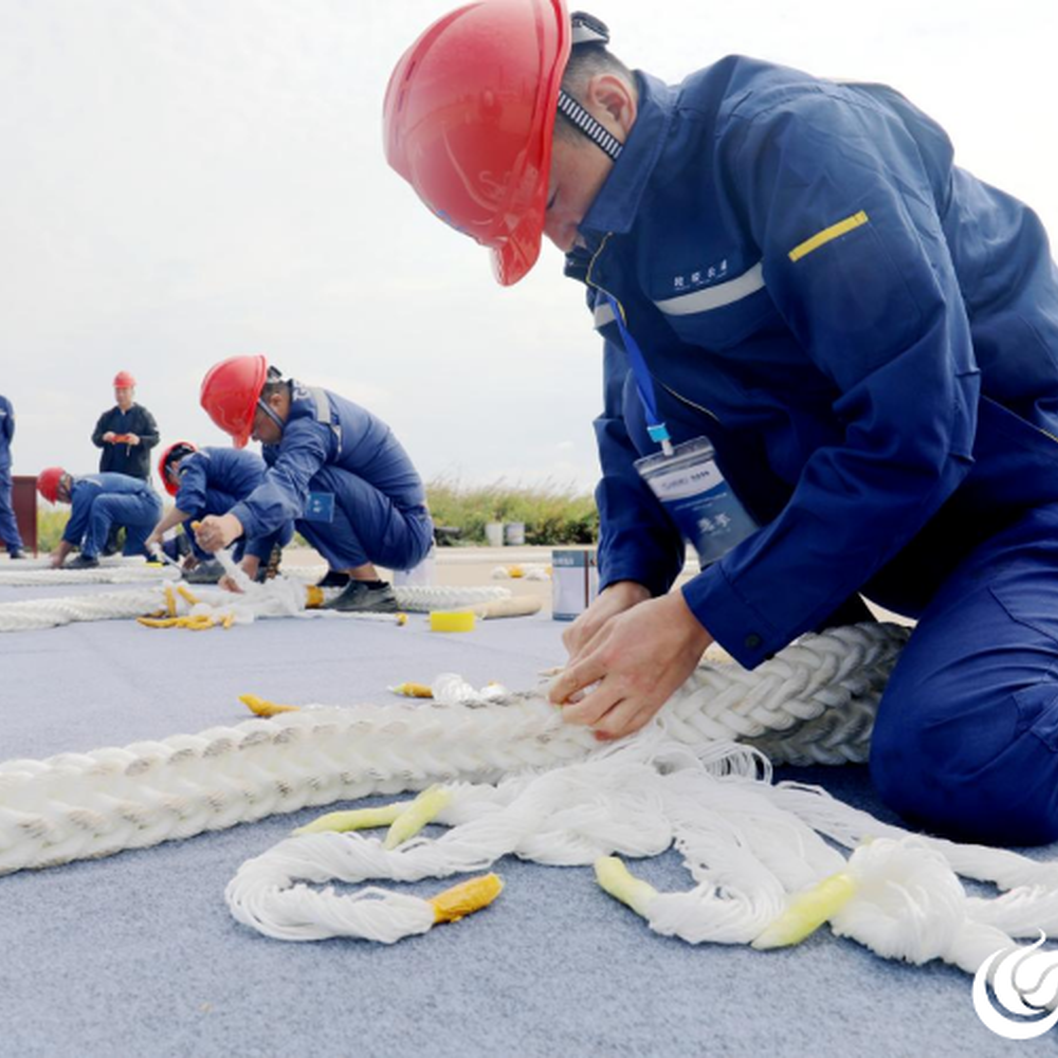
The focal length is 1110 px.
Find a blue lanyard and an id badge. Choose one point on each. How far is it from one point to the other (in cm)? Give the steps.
Blue lanyard: at (642, 381), depth ≈ 106.0 cm
Id badge: at (699, 498), depth ≈ 111.9 cm
Difference across the image ≈ 12.8 cm
Depth difference = 111.9 − 106.0 = 5.9 cm
Total distance = √(difference across the image² + depth difference²) = √(12.8² + 5.9²) = 14.1 cm
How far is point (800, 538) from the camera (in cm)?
83.5
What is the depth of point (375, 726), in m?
0.93
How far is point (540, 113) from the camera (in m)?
0.88
